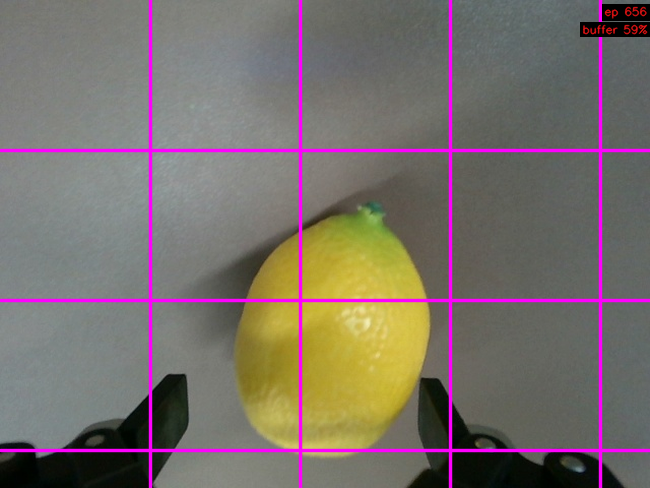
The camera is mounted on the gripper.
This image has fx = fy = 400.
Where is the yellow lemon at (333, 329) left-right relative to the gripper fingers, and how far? right 0.012 m
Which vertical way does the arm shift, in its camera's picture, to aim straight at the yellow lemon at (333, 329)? up
